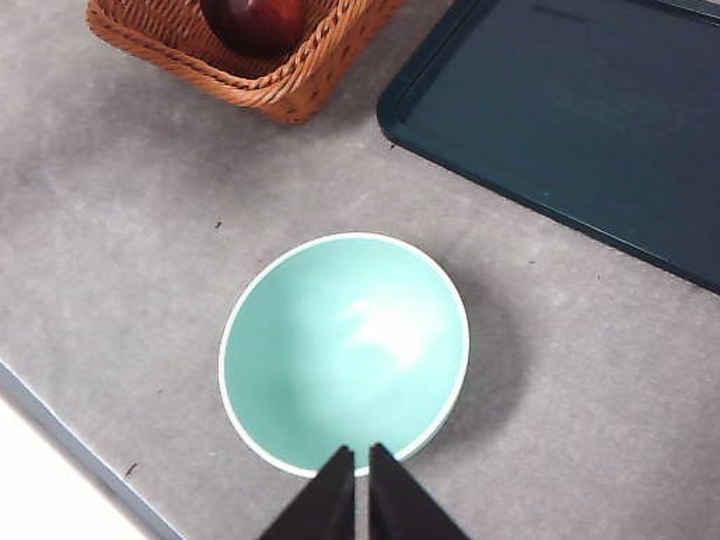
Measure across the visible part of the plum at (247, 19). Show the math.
Actual size ≈ 6.3 cm
Endpoints: (206, 19), (304, 19)
Size in the image = 304 - 206 = 98 px
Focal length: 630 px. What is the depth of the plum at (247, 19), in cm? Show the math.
Depth = focal length * actual size / size in the image = 630 * 6.3 / 98 = 40.5 cm
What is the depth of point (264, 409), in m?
0.317
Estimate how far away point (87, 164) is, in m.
0.460
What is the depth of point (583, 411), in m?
0.305
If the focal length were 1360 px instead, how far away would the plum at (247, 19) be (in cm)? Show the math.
Depth = focal length * actual size / size in the image = 1360 * 6.3 / 98 = 87.4 cm
